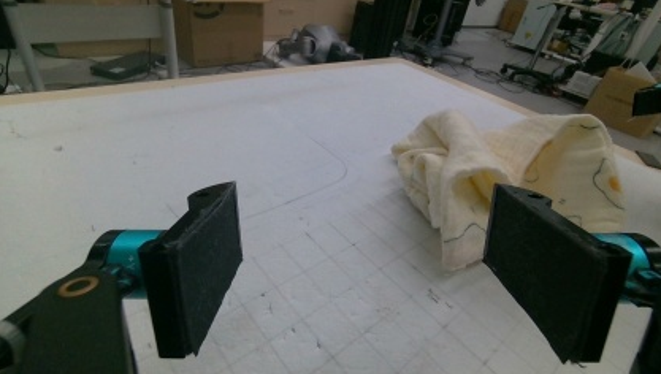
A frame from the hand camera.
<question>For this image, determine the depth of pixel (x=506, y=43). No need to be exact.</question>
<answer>It's about 440 cm away.</answer>
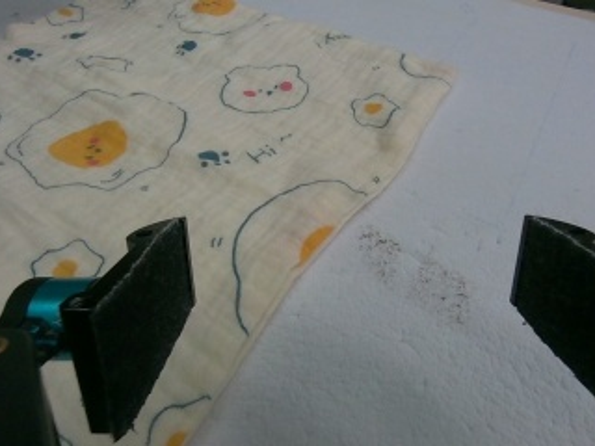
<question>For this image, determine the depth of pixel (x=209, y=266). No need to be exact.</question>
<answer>It's about 16 cm away.</answer>
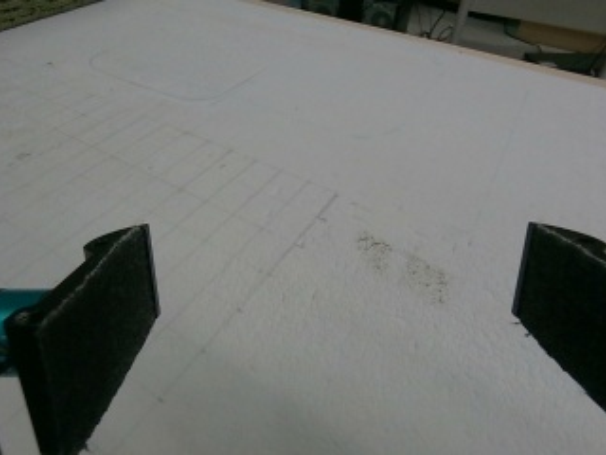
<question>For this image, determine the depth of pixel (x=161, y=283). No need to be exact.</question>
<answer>It's about 19 cm away.</answer>
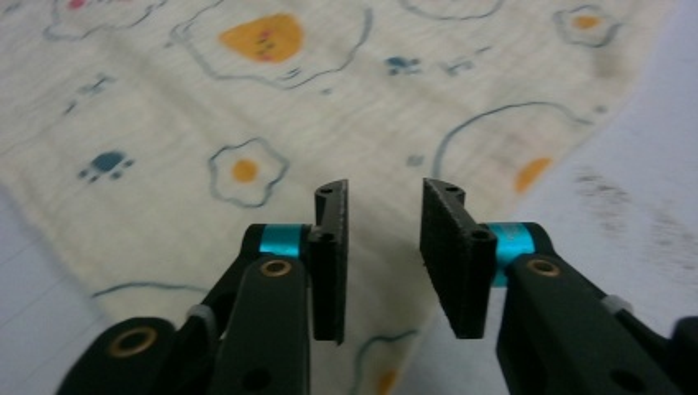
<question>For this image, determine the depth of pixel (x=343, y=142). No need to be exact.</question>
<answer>It's about 14 cm away.</answer>
